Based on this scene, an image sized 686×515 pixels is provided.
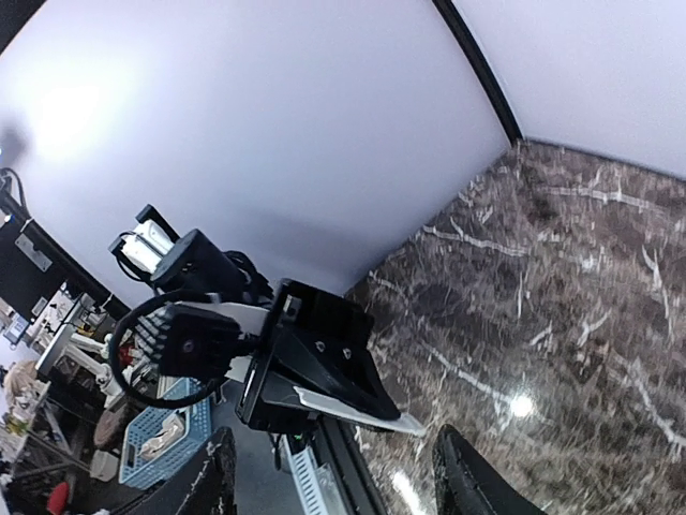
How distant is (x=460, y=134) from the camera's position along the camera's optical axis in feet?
2.735

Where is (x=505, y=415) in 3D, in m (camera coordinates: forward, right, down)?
(0.416, 0.227, 0.206)

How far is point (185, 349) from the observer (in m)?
0.171

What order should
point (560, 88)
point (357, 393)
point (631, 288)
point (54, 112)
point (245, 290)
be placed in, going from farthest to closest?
point (560, 88)
point (54, 112)
point (631, 288)
point (245, 290)
point (357, 393)

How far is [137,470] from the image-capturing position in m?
0.687

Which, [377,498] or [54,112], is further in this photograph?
[54,112]

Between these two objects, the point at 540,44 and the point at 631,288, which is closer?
the point at 631,288

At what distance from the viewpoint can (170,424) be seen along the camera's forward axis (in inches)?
28.83

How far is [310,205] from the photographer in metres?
0.784

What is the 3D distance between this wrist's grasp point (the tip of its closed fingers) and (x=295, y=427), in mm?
153

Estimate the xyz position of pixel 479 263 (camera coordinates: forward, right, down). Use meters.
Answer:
(0.636, 0.268, 0.009)

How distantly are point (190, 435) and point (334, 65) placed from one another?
83.5 centimetres

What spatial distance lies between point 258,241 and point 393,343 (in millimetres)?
357

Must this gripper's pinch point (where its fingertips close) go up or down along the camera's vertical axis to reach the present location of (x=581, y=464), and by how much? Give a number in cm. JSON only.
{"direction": "down", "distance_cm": 18.2}

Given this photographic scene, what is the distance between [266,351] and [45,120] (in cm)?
71.2

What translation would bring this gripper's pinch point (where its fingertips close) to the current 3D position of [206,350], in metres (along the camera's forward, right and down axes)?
(0.088, -0.067, -0.004)

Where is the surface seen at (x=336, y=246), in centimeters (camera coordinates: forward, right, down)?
(83.7, 0.7, -2.8)

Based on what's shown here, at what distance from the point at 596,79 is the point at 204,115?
75.3 centimetres

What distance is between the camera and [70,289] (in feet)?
2.255

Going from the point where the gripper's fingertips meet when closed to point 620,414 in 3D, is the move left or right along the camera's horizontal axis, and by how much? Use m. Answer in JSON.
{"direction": "right", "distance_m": 0.336}

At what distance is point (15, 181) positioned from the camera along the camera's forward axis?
1.842 ft

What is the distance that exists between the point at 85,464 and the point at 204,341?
355.8cm

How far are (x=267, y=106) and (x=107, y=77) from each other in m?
0.333

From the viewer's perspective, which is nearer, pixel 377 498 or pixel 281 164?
pixel 377 498

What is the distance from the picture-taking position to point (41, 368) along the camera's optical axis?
776mm

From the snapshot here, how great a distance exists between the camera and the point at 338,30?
66.2cm

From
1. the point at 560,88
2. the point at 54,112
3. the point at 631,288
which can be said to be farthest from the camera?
the point at 560,88
